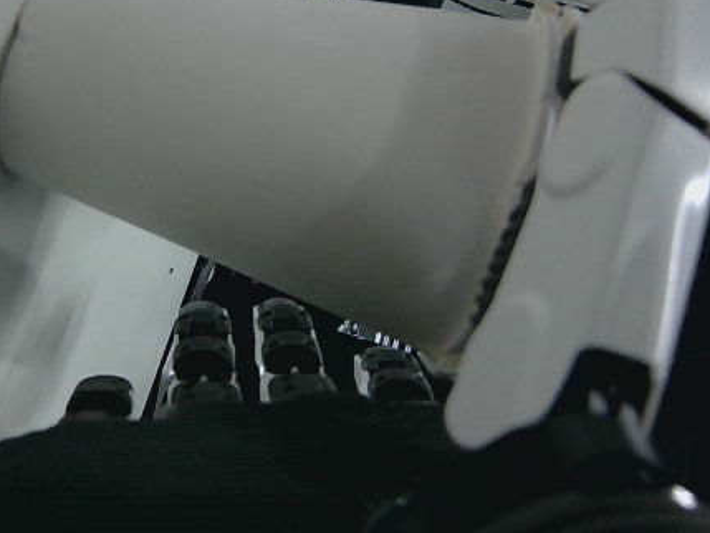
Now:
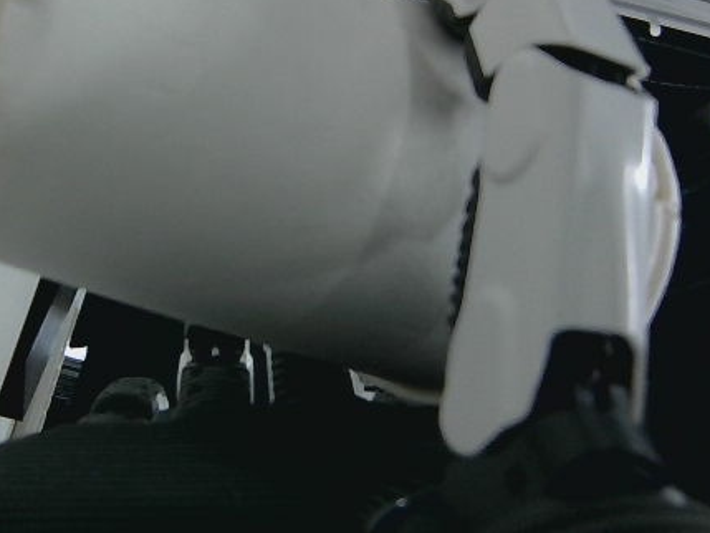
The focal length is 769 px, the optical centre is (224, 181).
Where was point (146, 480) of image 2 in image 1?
on the gripper
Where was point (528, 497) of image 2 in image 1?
on the gripper
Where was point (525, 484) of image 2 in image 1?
on the gripper
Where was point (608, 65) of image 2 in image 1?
on the gripper
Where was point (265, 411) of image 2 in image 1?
on the gripper
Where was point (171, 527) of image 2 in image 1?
on the gripper
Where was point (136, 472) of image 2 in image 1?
on the gripper
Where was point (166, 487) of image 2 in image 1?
on the gripper
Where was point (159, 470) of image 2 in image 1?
on the gripper
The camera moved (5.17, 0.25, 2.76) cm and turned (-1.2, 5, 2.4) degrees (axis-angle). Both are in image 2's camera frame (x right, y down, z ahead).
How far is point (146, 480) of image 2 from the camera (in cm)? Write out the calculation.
Same point in image 1: it moves with the camera, so can't triangulate
Estimated depth ≈ 8.9 cm
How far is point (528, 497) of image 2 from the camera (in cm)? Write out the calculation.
Same point in image 1: it moves with the camera, so can't triangulate
Estimated depth ≈ 6.8 cm
